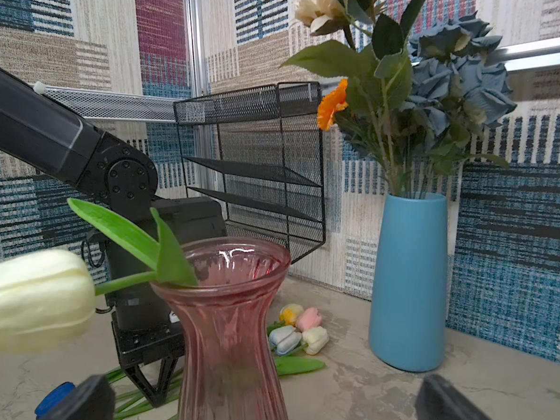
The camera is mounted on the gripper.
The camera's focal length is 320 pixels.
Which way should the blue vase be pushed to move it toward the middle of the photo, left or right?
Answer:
left
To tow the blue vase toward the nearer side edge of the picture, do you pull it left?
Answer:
no
